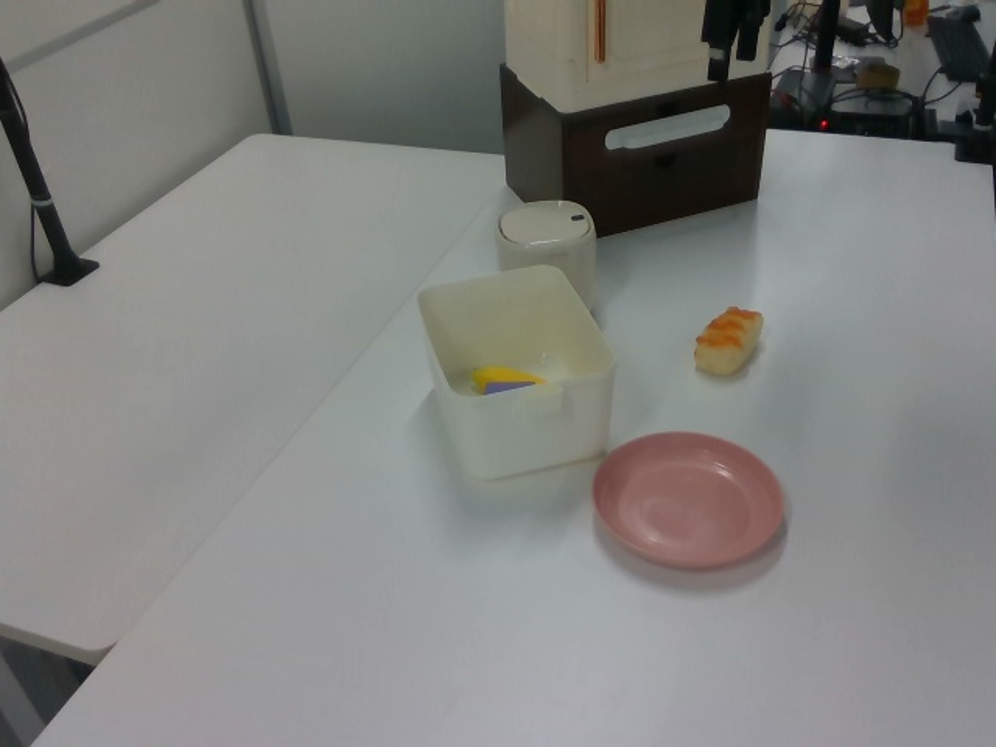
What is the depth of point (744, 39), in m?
1.107
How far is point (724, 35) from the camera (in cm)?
100.0
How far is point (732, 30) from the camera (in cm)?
101.9
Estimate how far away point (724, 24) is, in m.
0.996
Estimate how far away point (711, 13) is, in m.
0.998
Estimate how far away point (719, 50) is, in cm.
102.7
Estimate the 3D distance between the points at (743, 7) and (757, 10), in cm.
5.8
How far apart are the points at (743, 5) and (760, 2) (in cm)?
5.0
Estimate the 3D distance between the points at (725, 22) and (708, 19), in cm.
1.9
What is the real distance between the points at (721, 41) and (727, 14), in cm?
2.7
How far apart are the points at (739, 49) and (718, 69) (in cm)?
10.0
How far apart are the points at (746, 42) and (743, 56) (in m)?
0.016
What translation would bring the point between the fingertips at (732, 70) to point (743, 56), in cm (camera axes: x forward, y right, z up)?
2.9, 2.0, 2.6
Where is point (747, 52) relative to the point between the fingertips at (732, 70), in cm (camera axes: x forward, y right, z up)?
2.4, 2.4, 2.9
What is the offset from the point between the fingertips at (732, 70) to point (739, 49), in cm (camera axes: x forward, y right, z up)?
2.7, 1.6, 3.4
